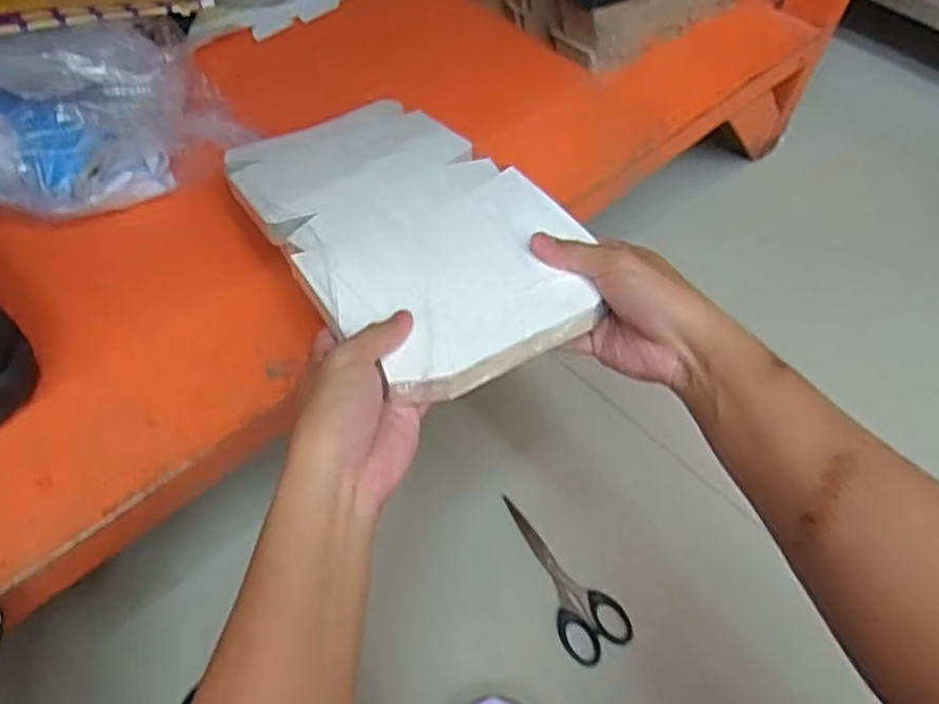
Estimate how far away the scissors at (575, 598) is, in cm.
64.7
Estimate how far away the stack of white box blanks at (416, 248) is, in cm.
55.7
